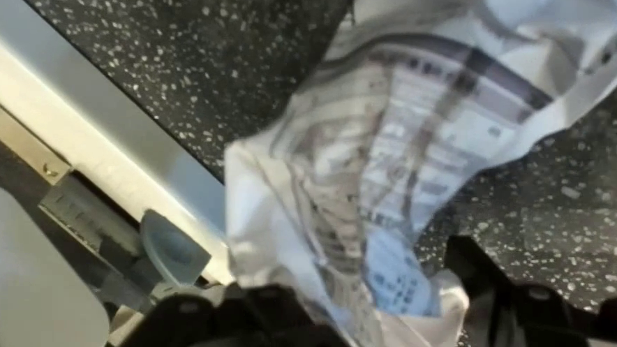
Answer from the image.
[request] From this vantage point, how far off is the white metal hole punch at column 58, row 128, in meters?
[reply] 0.172 m
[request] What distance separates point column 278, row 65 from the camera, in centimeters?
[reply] 15.1 cm
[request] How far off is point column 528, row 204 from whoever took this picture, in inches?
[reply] 6.2 in
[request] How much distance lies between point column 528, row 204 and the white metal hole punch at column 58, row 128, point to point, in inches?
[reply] 6.1 in
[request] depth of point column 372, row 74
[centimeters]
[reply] 11.5 cm
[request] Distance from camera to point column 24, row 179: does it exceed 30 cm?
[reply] no
